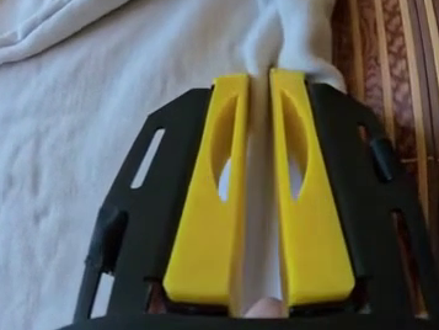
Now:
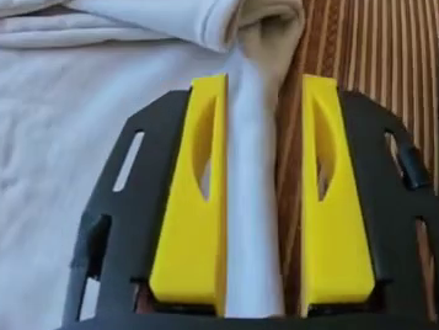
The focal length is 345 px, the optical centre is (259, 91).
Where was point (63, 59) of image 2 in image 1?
[74, 56]
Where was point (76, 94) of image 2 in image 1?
[92, 88]
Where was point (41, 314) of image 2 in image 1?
out of view
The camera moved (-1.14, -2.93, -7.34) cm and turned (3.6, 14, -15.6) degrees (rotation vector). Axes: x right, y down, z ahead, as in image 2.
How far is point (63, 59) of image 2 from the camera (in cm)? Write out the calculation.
Same point in image 1: (74, 56)
Lens distortion: too large to triangulate
Depth ≈ 27.9 cm
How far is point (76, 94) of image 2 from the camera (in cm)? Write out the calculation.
Same point in image 1: (92, 88)
Lens distortion: too large to triangulate
Depth ≈ 26.2 cm
